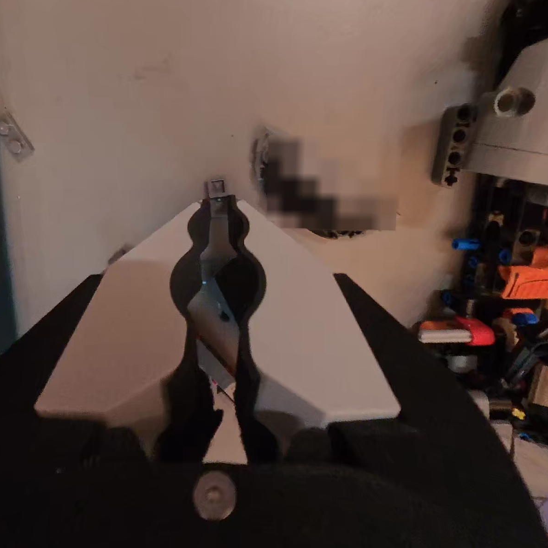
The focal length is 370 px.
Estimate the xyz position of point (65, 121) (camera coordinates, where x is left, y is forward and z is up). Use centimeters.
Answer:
(8.3, 13.2, 6.1)

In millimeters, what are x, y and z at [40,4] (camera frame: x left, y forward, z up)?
(85, 115, 98)

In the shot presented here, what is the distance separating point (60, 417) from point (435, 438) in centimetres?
6.2

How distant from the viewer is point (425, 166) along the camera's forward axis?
0.158 meters

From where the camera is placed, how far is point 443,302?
18.3 centimetres

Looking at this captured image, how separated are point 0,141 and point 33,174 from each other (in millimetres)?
18

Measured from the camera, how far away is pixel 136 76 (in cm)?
12.9

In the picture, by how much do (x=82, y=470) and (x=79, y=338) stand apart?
0.029m

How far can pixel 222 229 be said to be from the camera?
158 mm

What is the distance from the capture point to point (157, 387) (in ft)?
0.220

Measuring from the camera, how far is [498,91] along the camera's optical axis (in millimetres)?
112

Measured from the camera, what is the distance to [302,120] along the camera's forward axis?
145 mm

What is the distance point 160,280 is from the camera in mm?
89

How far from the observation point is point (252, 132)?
0.471 ft

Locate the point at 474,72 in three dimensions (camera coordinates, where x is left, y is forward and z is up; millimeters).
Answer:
(-74, 146, 77)
